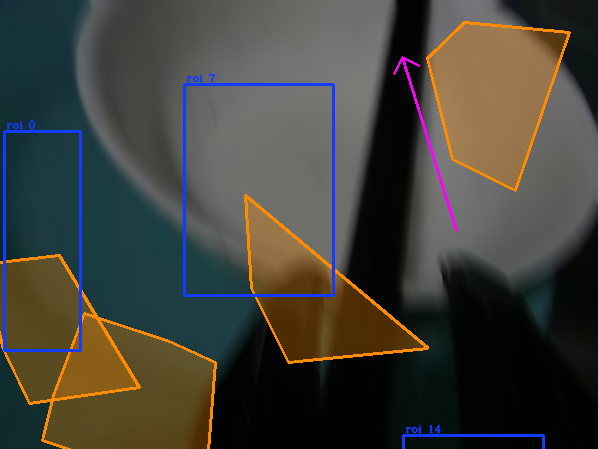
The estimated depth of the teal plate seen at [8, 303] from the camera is 16 cm.
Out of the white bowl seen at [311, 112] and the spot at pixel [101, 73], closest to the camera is the spot at pixel [101, 73].
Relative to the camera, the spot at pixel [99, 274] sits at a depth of 18 cm.
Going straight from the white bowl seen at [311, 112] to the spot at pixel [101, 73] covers 7 cm.
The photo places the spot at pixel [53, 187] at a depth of 19 cm.
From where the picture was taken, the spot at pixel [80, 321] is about 17 cm away.
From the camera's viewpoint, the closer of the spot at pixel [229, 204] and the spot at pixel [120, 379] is the spot at pixel [120, 379].
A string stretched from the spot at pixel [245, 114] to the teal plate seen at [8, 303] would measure 9 cm.
